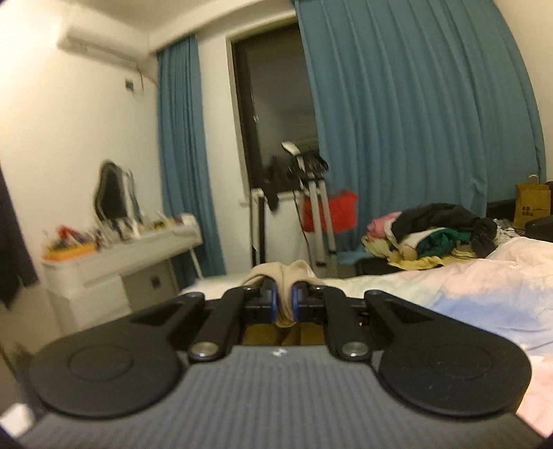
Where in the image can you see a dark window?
[277,114]

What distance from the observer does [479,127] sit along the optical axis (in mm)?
1304

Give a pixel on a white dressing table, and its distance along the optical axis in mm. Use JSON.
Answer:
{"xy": [114, 263], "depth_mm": 1172}

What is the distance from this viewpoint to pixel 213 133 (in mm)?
2036

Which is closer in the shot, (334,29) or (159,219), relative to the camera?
(334,29)

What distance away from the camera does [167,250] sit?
5.276ft

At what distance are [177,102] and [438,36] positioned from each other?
2.241 metres

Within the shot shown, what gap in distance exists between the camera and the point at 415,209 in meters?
1.227

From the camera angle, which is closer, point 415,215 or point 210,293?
point 210,293

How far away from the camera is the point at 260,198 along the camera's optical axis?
4.484 feet

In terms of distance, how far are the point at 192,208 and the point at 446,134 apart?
2039 mm

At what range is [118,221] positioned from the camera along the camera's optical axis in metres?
1.565

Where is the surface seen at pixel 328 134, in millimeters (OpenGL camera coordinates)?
(310, 551, -1638)

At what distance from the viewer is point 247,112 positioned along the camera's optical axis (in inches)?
80.80

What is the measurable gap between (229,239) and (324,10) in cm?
207.7

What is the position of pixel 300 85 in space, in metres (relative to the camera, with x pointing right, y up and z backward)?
(0.151, 1.059, -1.879)

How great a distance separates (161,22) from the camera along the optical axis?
1.715 m

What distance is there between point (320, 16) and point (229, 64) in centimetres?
88.6

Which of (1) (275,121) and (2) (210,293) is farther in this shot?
(1) (275,121)
